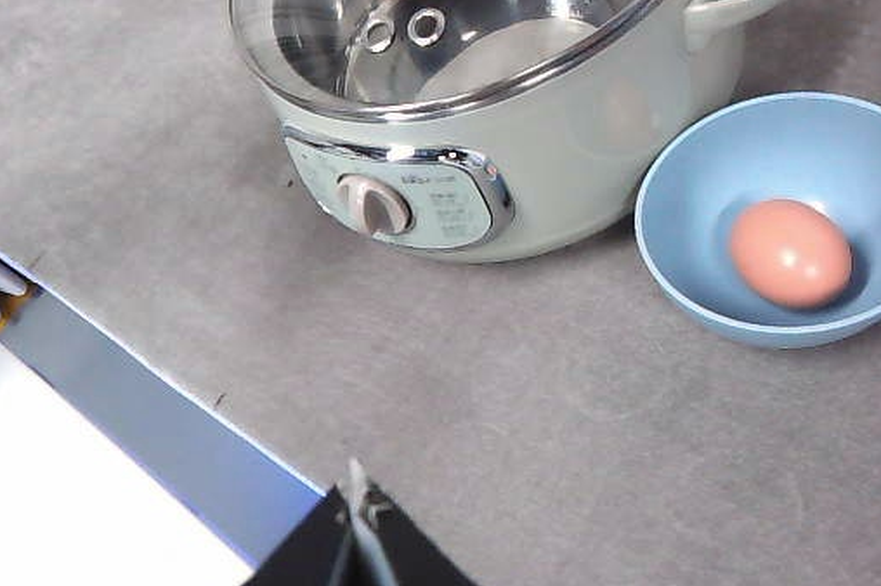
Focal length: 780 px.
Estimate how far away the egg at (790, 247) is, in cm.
35.7
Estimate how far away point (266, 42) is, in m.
0.396
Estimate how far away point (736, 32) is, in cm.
34.8
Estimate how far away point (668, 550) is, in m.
0.339
